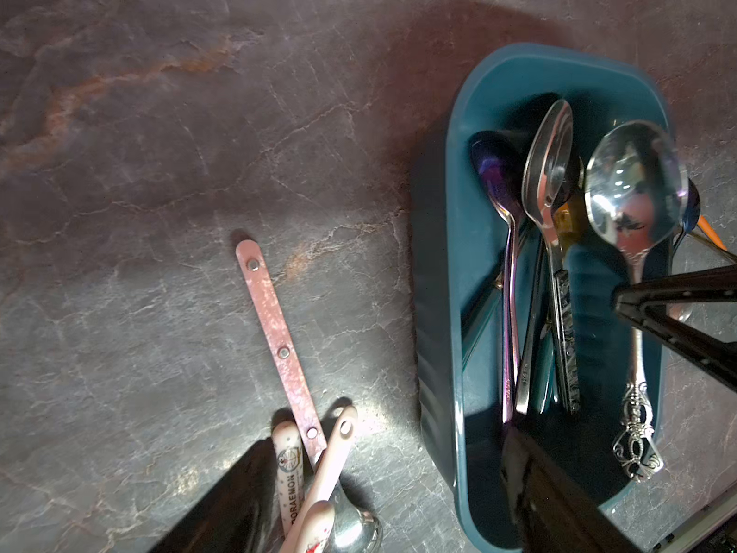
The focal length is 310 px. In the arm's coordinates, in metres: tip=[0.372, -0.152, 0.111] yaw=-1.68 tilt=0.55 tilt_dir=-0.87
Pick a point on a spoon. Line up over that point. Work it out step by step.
Spoon: pixel (637, 186)
Spot straight below the gripper: (328, 353)
Error right in the image ≈ 0.169 m
Error up in the image ≈ 0.092 m
Image right, in the arm's axes = (cos(yaw), sin(yaw)) = (cos(-1.68), sin(-1.68)) = (-0.109, -0.994)
Image up, in the arm's axes = (-sin(yaw), cos(yaw)) = (0.994, -0.109)
Move = error right × image right + error up × image up = 0.169 × (-0.109, -0.994) + 0.092 × (0.994, -0.109) = (0.073, -0.178) m
New position = tip + move = (0.372, -0.152) + (0.073, -0.178) = (0.445, -0.330) m
Distance to move = √(0.073² + (-0.178)²) = 0.192 m
Lined up before the move (within 0.02 m)? 0.192 ≥ 0.02, so no
